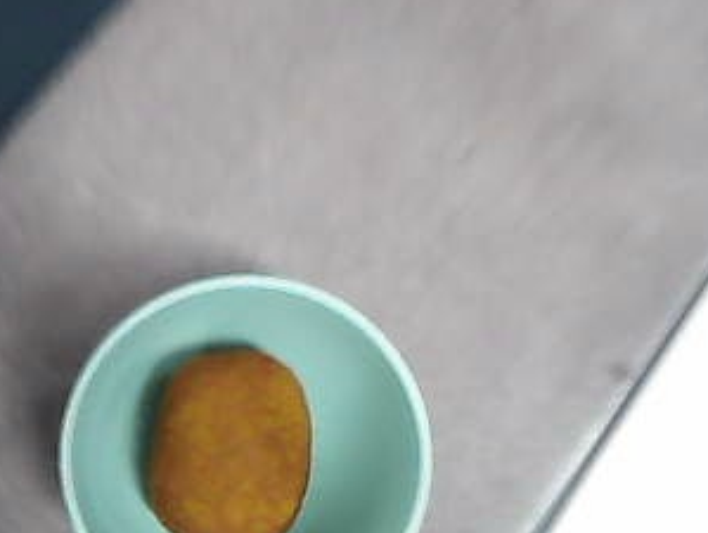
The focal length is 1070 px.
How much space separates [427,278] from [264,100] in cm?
9.8

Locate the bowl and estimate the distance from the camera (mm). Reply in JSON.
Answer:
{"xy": [103, 508], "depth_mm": 357}

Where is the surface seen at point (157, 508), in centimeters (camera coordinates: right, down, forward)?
(-6.7, 8.2, 35.9)

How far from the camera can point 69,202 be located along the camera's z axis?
0.42 metres

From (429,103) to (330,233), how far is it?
2.84 inches

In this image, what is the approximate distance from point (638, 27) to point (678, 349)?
0.471 feet

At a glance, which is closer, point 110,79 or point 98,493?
point 98,493

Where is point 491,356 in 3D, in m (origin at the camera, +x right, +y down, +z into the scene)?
(0.054, 0.036, 0.427)

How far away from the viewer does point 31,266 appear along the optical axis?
0.41 metres

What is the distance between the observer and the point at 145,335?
370 millimetres

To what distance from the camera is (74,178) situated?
0.42 meters

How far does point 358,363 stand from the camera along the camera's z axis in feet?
1.24

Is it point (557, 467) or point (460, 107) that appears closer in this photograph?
point (557, 467)

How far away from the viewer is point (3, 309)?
40.0 centimetres

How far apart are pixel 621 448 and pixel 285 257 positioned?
0.15 meters

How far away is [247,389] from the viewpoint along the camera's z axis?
14.25 inches

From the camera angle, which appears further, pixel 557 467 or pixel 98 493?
pixel 557 467

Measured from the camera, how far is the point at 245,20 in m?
0.46
